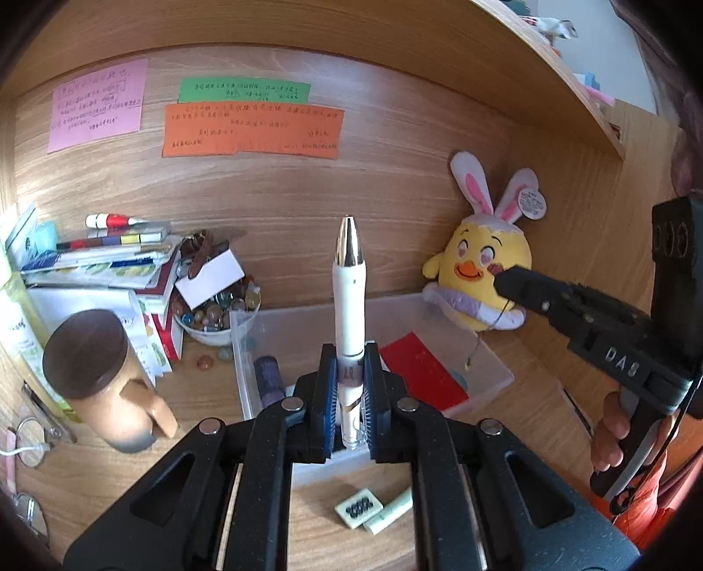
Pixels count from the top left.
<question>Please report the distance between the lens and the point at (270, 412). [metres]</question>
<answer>Approx. 0.073 m.</answer>
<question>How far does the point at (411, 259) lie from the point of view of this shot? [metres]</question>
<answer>Approx. 0.450 m.</answer>
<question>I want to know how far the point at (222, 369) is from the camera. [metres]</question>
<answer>Approx. 0.273 m.</answer>
